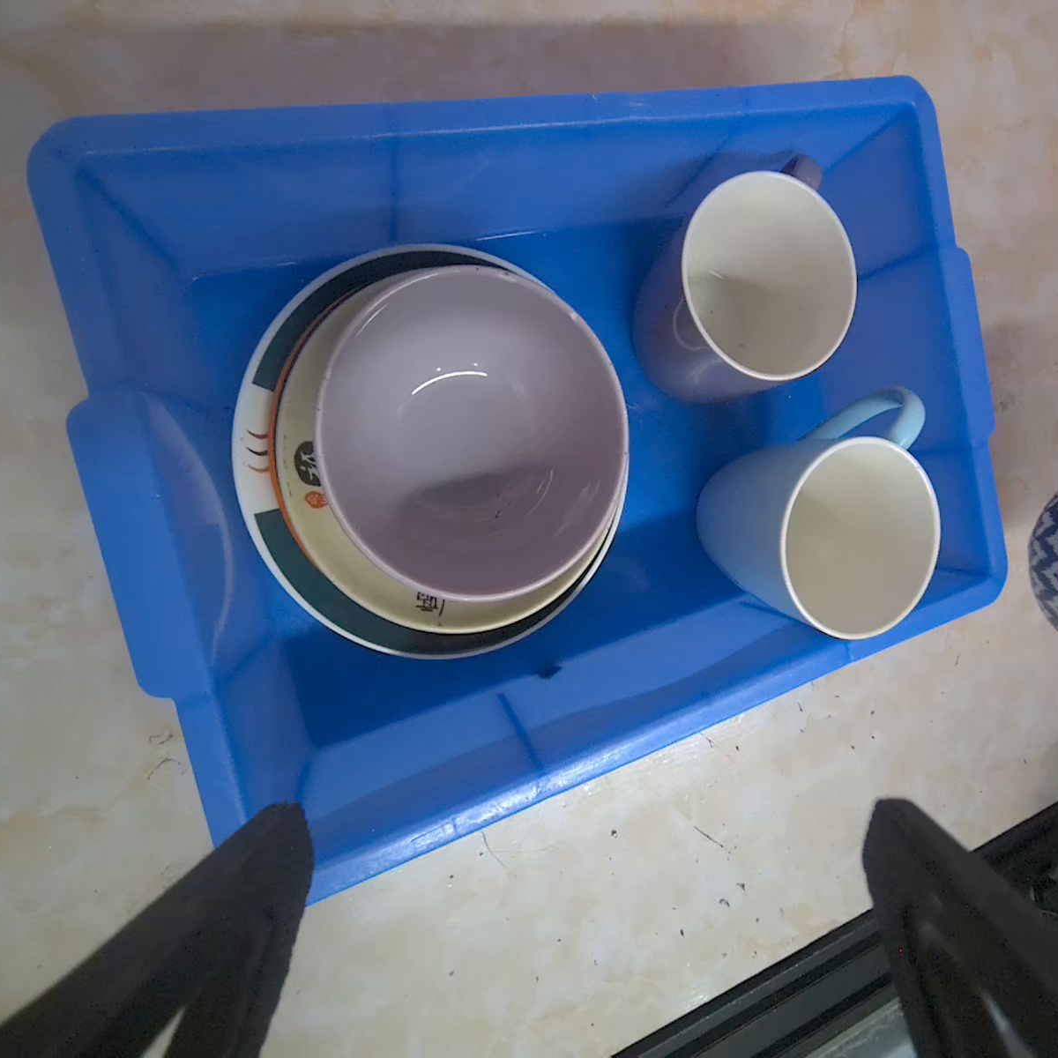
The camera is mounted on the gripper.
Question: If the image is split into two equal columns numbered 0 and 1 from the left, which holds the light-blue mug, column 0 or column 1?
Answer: Column 1.

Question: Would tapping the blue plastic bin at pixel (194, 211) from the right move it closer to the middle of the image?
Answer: No.

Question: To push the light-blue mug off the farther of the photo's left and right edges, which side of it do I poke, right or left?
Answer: Right.

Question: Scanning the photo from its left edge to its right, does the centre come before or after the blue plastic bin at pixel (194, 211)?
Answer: After.

